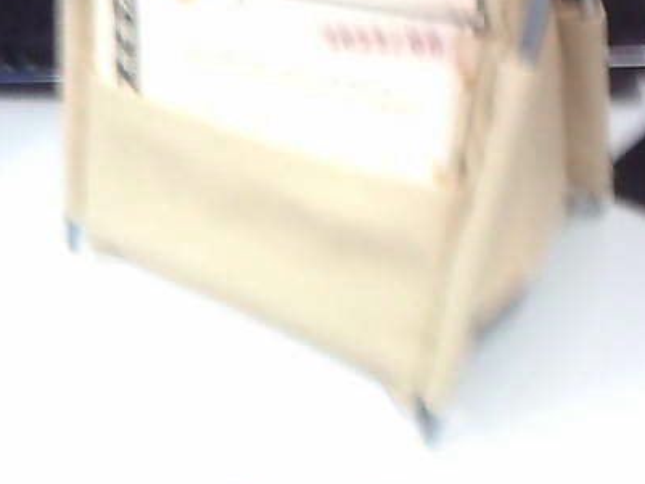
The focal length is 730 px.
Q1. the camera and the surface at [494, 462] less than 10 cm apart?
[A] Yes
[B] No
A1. [B] No

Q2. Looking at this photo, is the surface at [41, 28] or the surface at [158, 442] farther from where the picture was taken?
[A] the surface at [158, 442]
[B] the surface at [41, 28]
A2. [B] the surface at [41, 28]

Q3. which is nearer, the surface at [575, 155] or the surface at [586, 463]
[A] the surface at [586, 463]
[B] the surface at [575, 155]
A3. [A] the surface at [586, 463]

